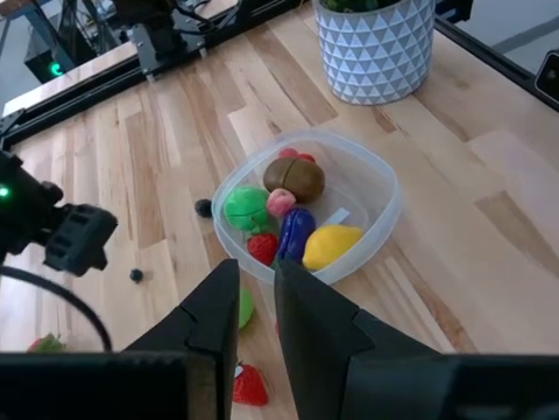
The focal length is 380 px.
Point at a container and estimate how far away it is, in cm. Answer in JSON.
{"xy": [361, 188], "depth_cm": 41.5}
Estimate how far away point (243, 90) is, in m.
0.59
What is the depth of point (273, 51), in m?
0.62
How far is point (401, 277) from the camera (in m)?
0.35
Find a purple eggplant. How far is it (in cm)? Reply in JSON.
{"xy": [299, 223], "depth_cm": 36.7}
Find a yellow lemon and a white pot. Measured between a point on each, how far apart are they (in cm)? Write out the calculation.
Yellow lemon: pixel (333, 238), depth ≈ 33.1 cm
White pot: pixel (377, 42), depth ≈ 40.7 cm
Difference in the image plane ≈ 21.9 cm
Depth difference = 40.7 - 33.1 = 7.6 cm
Straight-line distance = √(difference in the image plane² + depth difference²) = √(21.9² + 7.6²) = 23.2 cm
